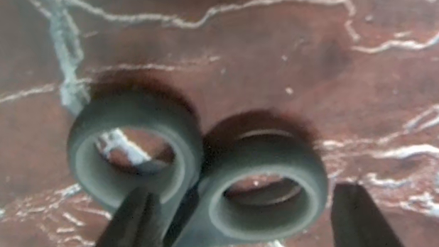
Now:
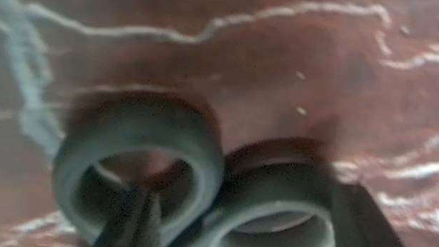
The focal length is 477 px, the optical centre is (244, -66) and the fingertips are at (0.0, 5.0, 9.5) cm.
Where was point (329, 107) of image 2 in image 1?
[312, 88]
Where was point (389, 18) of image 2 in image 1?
[354, 8]
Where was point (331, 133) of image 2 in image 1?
[316, 112]
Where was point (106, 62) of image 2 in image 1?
[125, 43]
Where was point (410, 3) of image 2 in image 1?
out of view
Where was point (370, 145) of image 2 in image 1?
[353, 125]
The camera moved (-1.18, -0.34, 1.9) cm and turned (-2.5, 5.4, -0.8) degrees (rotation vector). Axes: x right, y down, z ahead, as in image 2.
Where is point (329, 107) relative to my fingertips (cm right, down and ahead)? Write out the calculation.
In image 1: (312, 88)
Lens distortion: small
Corrected for the turn = (312, 88) rotated by (2.5, -5.4, 0.8) degrees = (264, 65)
Disparity in x = 264 − 329 = -65 px
Pixels from centre = 264 − 244 = 20 px
Depth = (focal length × move right − pixels from centre × move ahead) / disparity = (477 × (-1.18) − 20 × 1.9) / (-65) = (-562.86 − 38) / (-65) = -600.86 / (-65) = 9.2 cm
Right of the camera ≈ 1.6 cm
Down from the camera ≈ 3.1 cm
From the fingertips = (right, down, depth) − fingertips = (1.6, 3.1, 9.2) − (0.0, 5.0, 9.5) = (1.6, -1.9, -0.3) cm
Between the fingers? no
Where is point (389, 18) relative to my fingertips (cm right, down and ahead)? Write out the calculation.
In image 1: (354, 8)
Lens distortion: small
Corrected for the turn = (354, 8) rotated by (2.5, -5.4, 0.8) degrees = (306, -13)
Disparity in x = 306 − 389 = -83 px
Pixels from centre = 306 − 244 = 62 px
Depth = (focal length × move right − pixels from centre × move ahead) / disparity = (477 × (-1.18) − 62 × 1.9) / (-83) = (-562.86 − 117.8) / (-83) = -680.66 / (-83) = 8.2 cm
Right of the camera = (x − centre x) × depth / focal length = (389 − 244) × 8.2 / 477 = 2.5 cm
Down from the camera = (y − centre y) × depth / focal length = (18 − (-66)) × 8.2 / 477 = 1.4 cm
From the fingertips = (right, down, depth) − fingertips = (2.5, 1.4, 8.2) − (0.0, 5.0, 9.5) = (2.5, -3.6, -1.3) cm
Between the fingers? no
